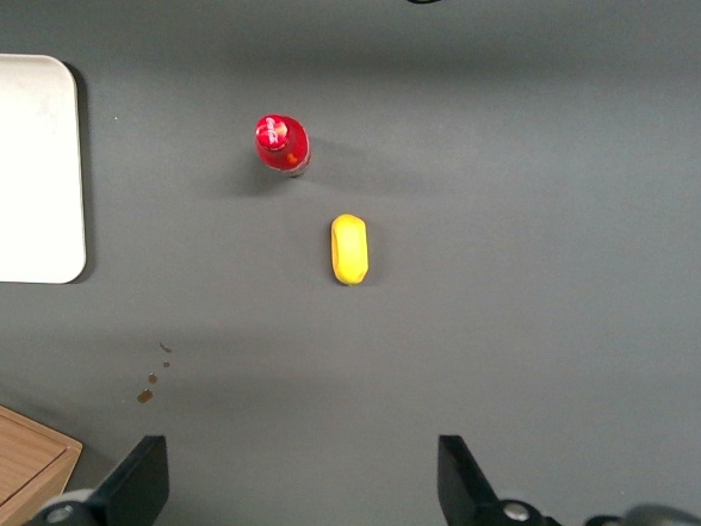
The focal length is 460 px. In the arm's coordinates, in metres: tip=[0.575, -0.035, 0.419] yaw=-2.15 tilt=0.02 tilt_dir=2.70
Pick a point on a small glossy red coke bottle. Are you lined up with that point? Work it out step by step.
Small glossy red coke bottle: at (281, 142)
Going straight down, the gripper lands at: (319, 277)
Gap right in the picture ≈ -0.023 m
Gap up in the picture ≈ 0.137 m
Picture right, in the arm's axes = (cos(yaw), sin(yaw)) = (cos(-2.15), sin(-2.15)) = (-0.547, -0.837)
Picture up, in the arm's axes = (-sin(yaw), cos(yaw)) = (0.837, -0.547)
Move = gap right · picture right + gap up · picture up = -0.023 · (-0.547, -0.837) + 0.137 · (0.837, -0.547) = (0.127, -0.056) m
Goal = tip + move = (0.575, -0.035) + (0.127, -0.056) = (0.702, -0.091) m
Length of the move = √(0.127² + (-0.056)²) = 0.139 m
Lined up (within 0.02 m)? 0.139 ≥ 0.02, so no
